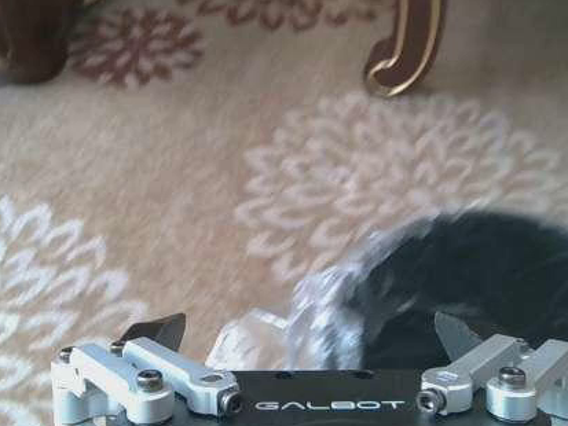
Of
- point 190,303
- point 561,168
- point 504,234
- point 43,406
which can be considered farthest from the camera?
point 561,168

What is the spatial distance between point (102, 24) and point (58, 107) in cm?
20.3

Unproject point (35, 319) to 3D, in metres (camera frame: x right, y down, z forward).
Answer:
(-0.244, 0.105, 0.531)

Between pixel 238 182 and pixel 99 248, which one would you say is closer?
pixel 99 248

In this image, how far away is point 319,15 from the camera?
899 mm

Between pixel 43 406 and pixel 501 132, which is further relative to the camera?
pixel 501 132

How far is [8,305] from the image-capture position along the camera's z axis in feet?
1.76

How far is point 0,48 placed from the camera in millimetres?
663

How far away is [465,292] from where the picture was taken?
1.082ft

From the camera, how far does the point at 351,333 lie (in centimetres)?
26.5

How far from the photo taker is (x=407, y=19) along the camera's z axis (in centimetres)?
68.4

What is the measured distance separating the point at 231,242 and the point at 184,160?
14.0 centimetres

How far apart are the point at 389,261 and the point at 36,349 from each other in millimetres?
378

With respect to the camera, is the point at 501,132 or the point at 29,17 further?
the point at 501,132

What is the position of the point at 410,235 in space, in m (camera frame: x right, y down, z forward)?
(0.071, 0.013, 0.306)

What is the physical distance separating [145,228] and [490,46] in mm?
625

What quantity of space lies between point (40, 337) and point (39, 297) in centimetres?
4.5

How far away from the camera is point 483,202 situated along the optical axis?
0.66 metres

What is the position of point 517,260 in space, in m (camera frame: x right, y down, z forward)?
(0.139, 0.028, 0.322)

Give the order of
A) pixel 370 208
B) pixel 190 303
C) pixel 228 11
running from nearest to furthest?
pixel 190 303 → pixel 370 208 → pixel 228 11

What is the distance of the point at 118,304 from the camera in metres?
0.55

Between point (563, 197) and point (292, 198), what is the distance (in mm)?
337

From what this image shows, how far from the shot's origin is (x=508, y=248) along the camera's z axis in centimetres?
32.0
